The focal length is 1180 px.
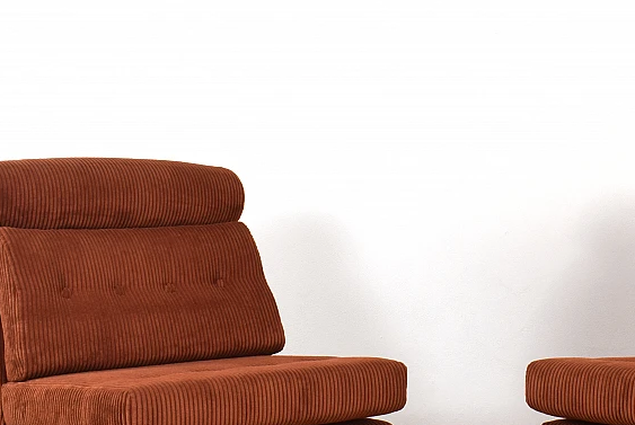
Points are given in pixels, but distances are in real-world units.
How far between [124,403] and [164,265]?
832 mm

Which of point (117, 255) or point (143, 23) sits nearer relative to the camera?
point (117, 255)

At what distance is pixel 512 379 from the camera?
4558 millimetres

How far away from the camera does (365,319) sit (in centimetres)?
465

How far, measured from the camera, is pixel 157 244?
368 cm

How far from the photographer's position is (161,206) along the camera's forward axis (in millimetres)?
3746

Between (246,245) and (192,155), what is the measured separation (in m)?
0.99

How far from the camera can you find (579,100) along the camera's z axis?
454cm

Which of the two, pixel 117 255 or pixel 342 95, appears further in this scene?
pixel 342 95

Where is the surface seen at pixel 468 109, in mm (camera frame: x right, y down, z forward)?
(591, -401, 4595)

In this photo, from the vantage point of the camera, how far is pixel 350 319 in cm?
466

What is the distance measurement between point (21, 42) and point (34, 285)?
1741mm

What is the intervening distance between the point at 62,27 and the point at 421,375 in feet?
6.46

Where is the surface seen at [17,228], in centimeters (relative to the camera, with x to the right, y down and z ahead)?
(-84, 4, 348)

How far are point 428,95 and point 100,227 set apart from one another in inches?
60.2

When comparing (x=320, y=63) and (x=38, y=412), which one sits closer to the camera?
(x=38, y=412)

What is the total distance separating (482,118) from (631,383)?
5.82 feet

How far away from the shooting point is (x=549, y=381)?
3.25 meters

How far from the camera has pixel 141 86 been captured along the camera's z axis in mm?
4763

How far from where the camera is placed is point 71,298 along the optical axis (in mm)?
3438

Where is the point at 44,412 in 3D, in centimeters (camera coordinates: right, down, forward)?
(-68, 50, 312)
